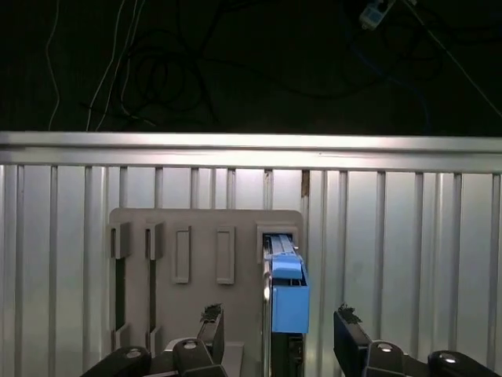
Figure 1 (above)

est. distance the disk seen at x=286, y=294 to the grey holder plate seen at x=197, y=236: 17 centimetres.
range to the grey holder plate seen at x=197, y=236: 33 centimetres.
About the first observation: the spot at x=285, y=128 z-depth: 116 centimetres.
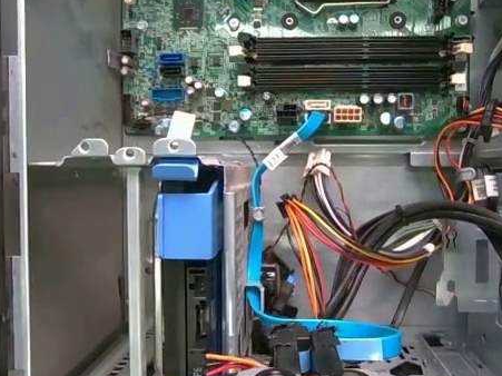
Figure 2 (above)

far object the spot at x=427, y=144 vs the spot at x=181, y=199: The spot at x=427, y=144.
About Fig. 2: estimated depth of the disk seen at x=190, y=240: 18 centimetres.
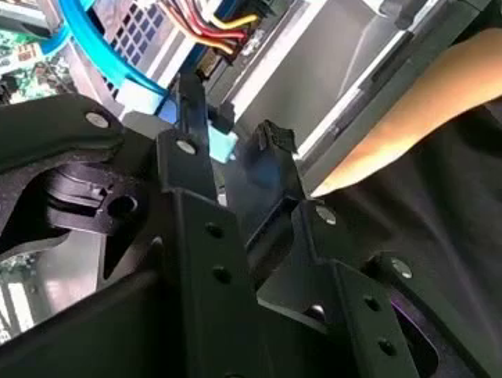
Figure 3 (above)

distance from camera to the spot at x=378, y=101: 25 centimetres.
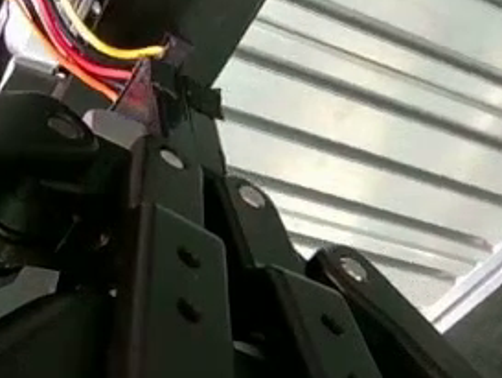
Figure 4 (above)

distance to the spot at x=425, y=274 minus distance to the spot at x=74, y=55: 43 centimetres.
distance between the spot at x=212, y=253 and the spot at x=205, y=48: 9 centimetres.
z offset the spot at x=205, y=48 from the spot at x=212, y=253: 8 centimetres.
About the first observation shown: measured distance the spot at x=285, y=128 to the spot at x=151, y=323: 95 centimetres.
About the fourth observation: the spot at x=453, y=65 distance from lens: 44 centimetres.
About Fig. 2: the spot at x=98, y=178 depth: 29 centimetres.
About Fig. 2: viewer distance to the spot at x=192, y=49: 31 centimetres.
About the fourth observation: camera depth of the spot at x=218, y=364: 8 centimetres.
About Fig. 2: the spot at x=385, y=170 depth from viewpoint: 32 centimetres.
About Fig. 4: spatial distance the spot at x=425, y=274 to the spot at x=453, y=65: 20 centimetres.
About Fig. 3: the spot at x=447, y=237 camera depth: 76 centimetres.
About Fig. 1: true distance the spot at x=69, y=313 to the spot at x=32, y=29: 138 centimetres.
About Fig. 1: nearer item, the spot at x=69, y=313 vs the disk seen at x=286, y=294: The disk seen at x=286, y=294.
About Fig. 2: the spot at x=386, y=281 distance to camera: 32 centimetres.
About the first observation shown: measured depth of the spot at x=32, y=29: 124 centimetres.
